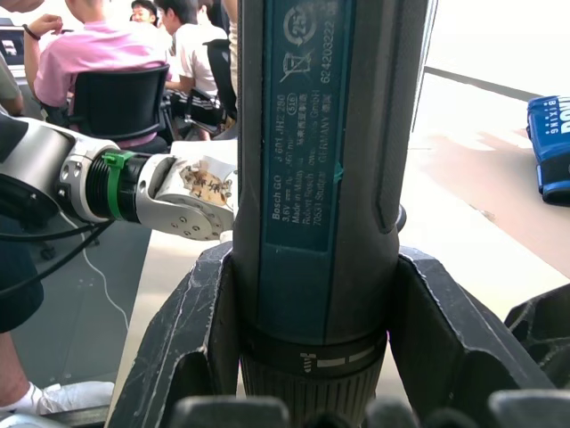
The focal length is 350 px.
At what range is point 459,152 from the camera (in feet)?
2.06

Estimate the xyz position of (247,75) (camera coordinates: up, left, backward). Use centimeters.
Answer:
(2.5, 0.7, -6.3)

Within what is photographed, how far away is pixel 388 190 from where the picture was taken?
2.58 inches

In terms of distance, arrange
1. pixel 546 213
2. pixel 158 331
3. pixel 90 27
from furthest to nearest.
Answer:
pixel 90 27 > pixel 546 213 > pixel 158 331

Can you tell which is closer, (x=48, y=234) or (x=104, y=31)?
(x=48, y=234)

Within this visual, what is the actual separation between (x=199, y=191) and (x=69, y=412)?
3.039 feet

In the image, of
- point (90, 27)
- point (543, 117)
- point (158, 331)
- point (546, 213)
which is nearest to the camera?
point (158, 331)

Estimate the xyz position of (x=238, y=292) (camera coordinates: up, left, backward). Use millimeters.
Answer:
(-19, 11, -78)

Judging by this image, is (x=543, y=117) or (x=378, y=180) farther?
(x=543, y=117)

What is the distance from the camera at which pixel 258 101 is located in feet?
0.21

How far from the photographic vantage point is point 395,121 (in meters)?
0.06

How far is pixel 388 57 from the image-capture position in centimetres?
5.9

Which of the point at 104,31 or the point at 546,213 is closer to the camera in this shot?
the point at 546,213

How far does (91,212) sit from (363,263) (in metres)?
0.25

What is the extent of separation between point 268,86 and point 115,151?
24.4 cm

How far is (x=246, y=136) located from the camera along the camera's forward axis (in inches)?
2.59

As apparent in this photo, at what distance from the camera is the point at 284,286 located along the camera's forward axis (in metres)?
0.07

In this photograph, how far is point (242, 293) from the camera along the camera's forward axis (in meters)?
0.08

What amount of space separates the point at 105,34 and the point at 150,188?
1433 mm

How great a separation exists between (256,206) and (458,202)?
435mm

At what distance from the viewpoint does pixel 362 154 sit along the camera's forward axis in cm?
6.2

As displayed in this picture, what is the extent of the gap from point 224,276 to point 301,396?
0.03m

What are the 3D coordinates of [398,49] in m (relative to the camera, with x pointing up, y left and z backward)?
(0.027, -0.019, -0.059)
